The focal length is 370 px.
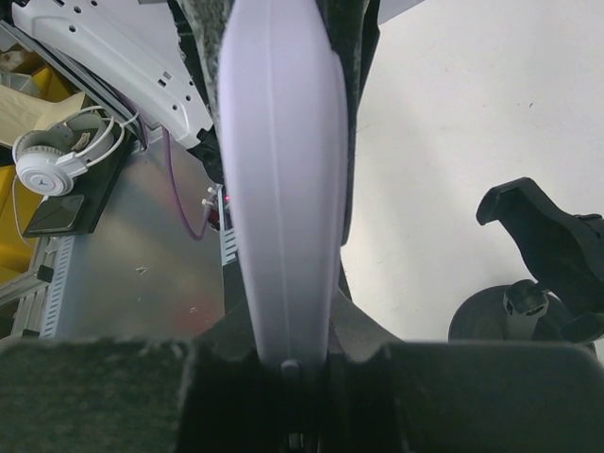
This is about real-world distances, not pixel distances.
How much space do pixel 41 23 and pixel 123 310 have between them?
1.272ft

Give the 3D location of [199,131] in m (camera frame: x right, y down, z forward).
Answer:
(-0.114, -0.110, 0.405)

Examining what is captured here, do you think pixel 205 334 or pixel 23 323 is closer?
pixel 205 334

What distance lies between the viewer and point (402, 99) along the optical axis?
518 millimetres

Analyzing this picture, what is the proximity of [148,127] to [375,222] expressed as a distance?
557mm

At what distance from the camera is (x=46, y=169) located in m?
0.688

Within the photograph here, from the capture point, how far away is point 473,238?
38.6 cm

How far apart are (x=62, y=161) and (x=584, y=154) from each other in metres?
0.813

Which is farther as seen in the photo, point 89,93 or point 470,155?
point 89,93

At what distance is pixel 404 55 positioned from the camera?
21.98 inches

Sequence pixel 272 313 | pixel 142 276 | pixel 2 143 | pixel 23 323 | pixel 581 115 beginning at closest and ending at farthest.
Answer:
pixel 272 313 < pixel 581 115 < pixel 142 276 < pixel 23 323 < pixel 2 143

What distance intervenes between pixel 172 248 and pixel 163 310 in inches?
3.97

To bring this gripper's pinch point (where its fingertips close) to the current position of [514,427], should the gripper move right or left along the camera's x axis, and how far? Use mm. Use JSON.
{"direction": "right", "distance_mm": 18}

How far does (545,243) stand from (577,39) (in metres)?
0.429

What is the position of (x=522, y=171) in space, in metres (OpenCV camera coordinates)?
(0.238, -0.065, 0.396)

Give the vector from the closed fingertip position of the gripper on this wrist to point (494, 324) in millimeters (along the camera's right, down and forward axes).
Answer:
(175, 66, 182)

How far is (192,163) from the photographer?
2.166ft

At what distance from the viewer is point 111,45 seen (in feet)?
1.141

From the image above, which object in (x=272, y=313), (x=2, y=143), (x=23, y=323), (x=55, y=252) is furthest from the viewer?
(x=2, y=143)

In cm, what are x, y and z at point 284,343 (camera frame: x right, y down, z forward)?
(-0.4, 2.2, 7.1)

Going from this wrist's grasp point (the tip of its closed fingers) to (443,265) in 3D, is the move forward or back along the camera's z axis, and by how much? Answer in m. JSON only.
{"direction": "forward", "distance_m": 0.237}

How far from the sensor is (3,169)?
1.500m

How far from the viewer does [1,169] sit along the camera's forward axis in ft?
4.927

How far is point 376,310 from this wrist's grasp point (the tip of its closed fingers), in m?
0.268

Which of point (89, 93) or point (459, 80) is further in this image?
point (89, 93)

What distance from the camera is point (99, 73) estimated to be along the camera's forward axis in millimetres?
363

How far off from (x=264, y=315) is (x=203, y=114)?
375 mm
